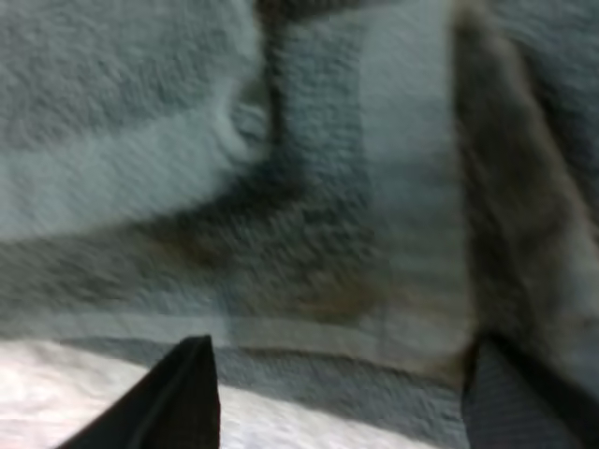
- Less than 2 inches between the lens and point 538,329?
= no
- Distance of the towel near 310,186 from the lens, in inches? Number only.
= 4.7
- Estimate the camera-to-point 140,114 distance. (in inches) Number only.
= 5.0
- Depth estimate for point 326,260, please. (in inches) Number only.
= 4.9
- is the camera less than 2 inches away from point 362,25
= no
